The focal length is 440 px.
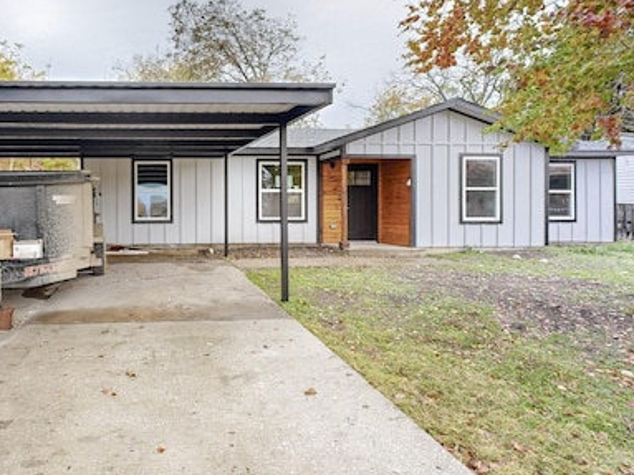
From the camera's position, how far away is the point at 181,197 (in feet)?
35.8

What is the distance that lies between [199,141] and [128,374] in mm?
5470

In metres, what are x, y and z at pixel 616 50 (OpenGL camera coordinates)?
(2.58, 1.69, -4.43)

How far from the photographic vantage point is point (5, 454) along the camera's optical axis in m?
2.18

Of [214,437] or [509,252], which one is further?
[509,252]

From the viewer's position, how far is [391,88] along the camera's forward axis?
84.4 feet

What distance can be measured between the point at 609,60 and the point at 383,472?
4166mm

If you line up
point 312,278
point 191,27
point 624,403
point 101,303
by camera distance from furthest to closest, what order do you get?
point 191,27
point 312,278
point 101,303
point 624,403

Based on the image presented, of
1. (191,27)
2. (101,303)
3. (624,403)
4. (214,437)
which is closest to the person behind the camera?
(214,437)

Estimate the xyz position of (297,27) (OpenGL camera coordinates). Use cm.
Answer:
(-102, 960, -1980)

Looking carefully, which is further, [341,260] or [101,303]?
[341,260]

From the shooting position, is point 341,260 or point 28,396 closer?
point 28,396

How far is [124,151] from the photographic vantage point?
9.54 m

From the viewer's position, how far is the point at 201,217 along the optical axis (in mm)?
11092

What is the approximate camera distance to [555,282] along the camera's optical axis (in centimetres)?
800

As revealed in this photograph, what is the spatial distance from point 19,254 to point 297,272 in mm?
4798

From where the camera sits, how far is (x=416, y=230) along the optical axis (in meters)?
11.5

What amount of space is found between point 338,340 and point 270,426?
1910 millimetres

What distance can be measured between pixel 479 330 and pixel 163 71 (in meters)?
19.1

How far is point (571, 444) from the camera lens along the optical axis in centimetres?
301

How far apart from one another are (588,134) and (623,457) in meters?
5.09

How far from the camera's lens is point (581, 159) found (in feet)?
42.2

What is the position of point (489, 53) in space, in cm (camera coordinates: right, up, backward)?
(247, 276, -705)
